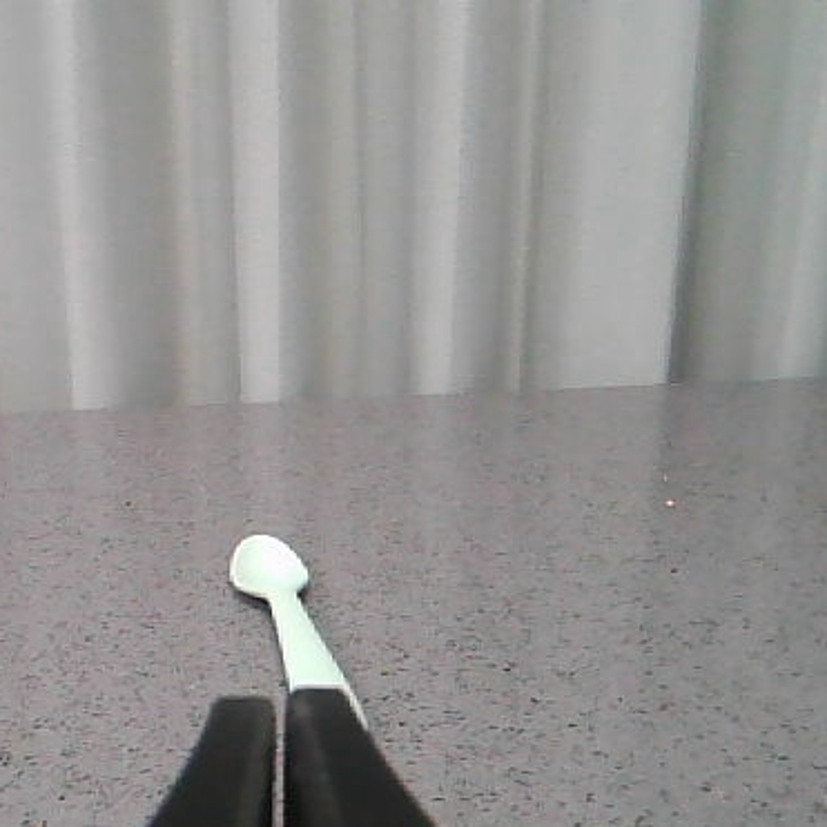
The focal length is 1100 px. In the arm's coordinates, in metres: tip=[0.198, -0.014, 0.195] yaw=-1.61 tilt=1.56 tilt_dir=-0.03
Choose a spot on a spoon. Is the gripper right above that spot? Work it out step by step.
Spoon: pixel (268, 569)
Going straight down, the gripper lands: below the picture
Error right in the picture ≈ 0.002 m
Error up in the picture ≈ 0.317 m
Picture right, in the arm's axes = (cos(yaw), sin(yaw)) = (cos(-1.61), sin(-1.61)) = (-0.039, -0.999)
Picture up, in the arm's axes = (-sin(yaw), cos(yaw)) = (0.999, -0.039)
Move = error right × picture right + error up × picture up = 0.002 × (-0.039, -0.999) + 0.317 × (0.999, -0.039) = (0.317, -0.014) m
Goal = tip + move = (0.198, -0.014) + (0.317, -0.014) = (0.515, -0.028) m
Length of the move = √(0.317² + (-0.014)²) = 0.317 m
Lined up (within 0.02 m)? 0.317 ≥ 0.02, so no
